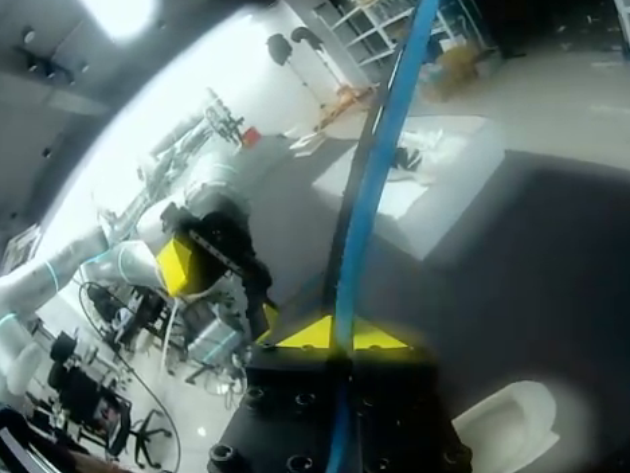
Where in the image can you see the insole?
(382, 131)

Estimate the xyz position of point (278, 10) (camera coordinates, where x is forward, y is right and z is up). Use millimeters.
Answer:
(3699, -750, 3824)

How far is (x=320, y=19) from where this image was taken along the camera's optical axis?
394.6cm

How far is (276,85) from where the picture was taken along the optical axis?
162.44 inches

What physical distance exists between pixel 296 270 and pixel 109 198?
14.561 ft

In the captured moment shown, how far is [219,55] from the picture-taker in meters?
3.671

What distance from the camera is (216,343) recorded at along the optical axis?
1885 mm

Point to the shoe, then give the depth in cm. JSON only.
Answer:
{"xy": [516, 419], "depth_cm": 14.5}

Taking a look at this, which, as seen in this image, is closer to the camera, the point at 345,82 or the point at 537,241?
the point at 537,241

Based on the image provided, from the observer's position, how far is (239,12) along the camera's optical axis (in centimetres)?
351.1

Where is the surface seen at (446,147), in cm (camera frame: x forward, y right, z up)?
(49.5, 25.7, 17.4)

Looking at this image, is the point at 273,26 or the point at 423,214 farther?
the point at 273,26

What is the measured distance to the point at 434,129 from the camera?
1.745 feet

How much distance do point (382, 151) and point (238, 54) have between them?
15.886 ft

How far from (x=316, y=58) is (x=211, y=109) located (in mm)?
3631

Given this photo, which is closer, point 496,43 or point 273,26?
point 496,43

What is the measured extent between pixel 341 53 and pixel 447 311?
512.5cm

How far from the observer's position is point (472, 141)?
417 millimetres

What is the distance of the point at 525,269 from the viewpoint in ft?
0.997
